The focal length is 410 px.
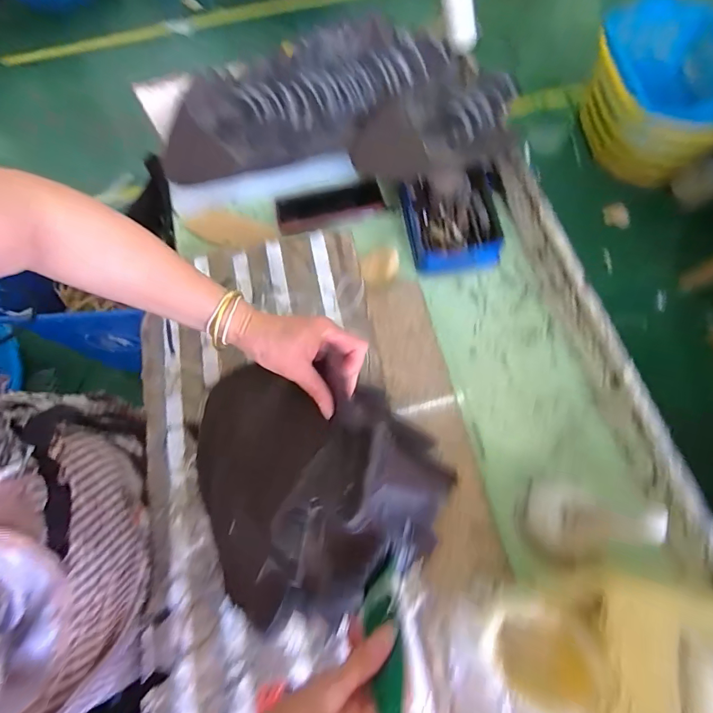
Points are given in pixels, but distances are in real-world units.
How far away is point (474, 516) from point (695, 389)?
1278 millimetres

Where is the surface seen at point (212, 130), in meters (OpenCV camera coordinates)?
(-0.230, -0.361, 0.646)

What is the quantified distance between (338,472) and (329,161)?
49.2 cm

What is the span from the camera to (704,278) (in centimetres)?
135.7

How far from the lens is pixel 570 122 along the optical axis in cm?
163.1

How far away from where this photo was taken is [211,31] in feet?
6.446

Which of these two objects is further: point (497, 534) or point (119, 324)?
point (119, 324)

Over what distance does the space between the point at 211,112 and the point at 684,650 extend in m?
0.834

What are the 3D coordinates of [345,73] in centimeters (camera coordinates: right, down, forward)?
(-1.9, -46.1, 66.1)

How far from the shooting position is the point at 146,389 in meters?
0.529

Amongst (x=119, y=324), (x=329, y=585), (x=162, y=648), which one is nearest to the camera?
(x=329, y=585)

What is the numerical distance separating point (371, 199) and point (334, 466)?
46.9 cm

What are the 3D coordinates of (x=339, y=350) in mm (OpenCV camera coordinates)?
(-15, -5, 360)

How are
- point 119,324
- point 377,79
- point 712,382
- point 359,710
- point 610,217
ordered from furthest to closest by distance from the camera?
point 610,217
point 712,382
point 119,324
point 377,79
point 359,710

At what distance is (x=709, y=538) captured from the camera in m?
0.410

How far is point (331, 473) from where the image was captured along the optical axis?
34.8cm

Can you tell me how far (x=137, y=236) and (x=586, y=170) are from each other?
177.6 cm

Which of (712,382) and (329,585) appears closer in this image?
(329,585)

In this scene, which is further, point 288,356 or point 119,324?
point 119,324

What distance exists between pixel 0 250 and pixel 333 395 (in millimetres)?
277

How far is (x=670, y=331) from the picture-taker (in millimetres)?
1374

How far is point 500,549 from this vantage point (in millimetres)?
449

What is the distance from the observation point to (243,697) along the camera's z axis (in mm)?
400
